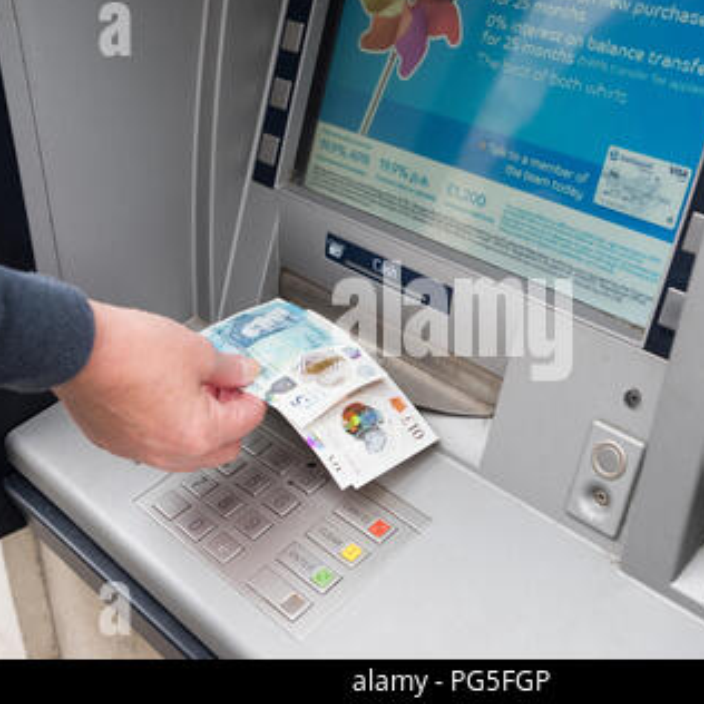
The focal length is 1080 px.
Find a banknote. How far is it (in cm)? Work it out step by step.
Pixel: (326, 390)
Edges: (239, 313), (404, 460)
Span in the image = √((404 - 239)² + (460 - 313)²) = 221 px
Physical span ≈ 12.0 cm
Distance from the camera = focal length · physical span / span in the image = 1080 · 12.0 / 221 = 58.6 cm
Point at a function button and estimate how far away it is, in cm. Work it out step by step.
Pixel: (308, 566)
Edges: (284, 551), (335, 584)
Span in the image = √((335 - 284)² + (584 - 551)²) = 61 px
Physical span ≈ 3.0 cm
Distance from the camera = focal length · physical span / span in the image = 1080 · 3.0 / 61 = 53.1 cm
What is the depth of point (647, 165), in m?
0.532
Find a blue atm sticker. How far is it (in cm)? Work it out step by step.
Pixel: (388, 272)
Edges: (326, 243), (451, 304)
Span in the image = √((451 - 326)² + (304 - 243)²) = 139 px
Physical span ≈ 7.9 cm
Distance from the camera = focal length · physical span / span in the image = 1080 · 7.9 / 139 = 61.4 cm
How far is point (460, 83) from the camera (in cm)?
59.0
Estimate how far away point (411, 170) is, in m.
0.615
